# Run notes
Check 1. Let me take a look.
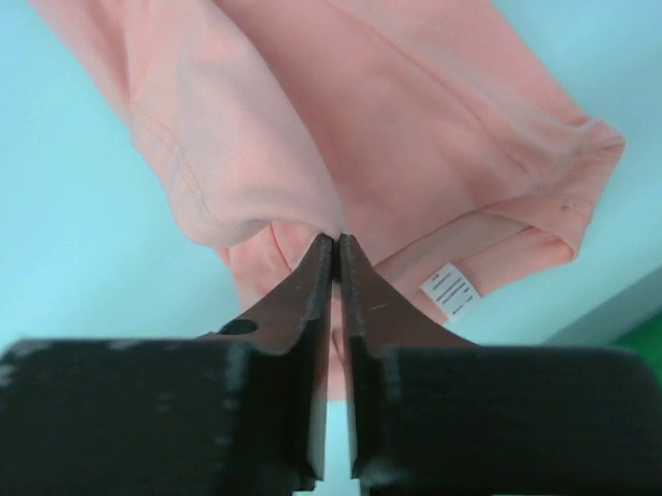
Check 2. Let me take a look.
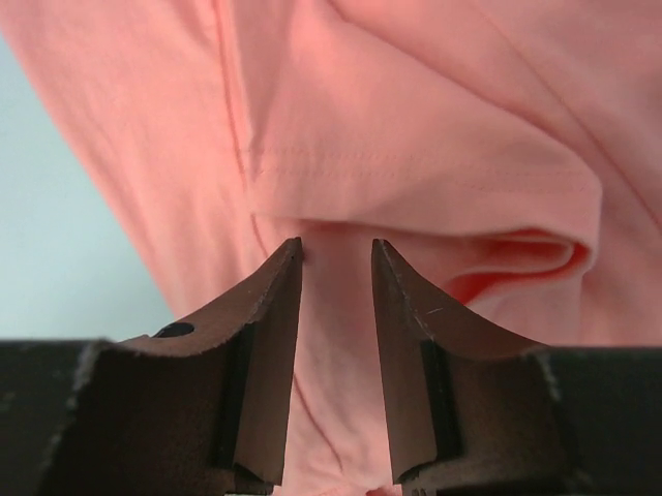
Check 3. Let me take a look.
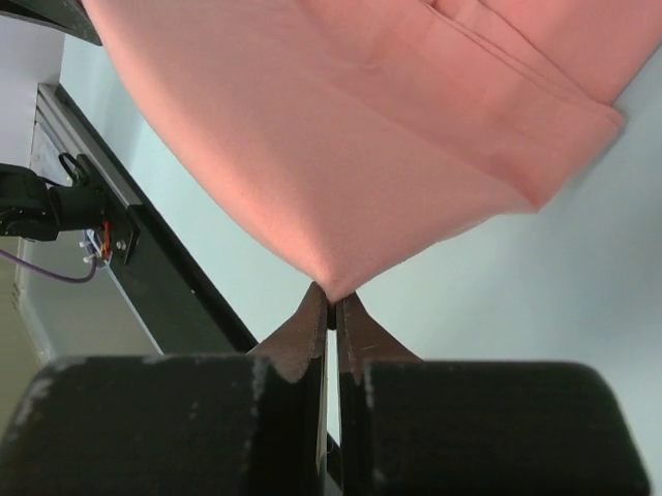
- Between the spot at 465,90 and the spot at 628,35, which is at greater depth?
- the spot at 465,90
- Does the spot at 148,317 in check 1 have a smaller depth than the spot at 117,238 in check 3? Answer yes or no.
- yes
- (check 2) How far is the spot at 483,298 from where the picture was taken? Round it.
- approximately 16 centimetres
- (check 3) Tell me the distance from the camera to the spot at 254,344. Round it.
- approximately 43 centimetres
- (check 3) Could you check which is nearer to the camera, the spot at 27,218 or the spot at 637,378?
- the spot at 637,378
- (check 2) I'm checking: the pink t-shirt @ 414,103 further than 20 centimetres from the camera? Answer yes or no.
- no
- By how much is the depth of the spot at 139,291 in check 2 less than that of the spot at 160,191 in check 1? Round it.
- 7 centimetres
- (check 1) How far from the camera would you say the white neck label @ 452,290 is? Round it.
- approximately 27 centimetres
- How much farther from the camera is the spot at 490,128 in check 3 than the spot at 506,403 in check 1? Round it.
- 21 centimetres
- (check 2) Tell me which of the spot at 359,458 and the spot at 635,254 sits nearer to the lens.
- the spot at 635,254
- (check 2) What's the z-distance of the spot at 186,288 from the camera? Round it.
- approximately 19 centimetres
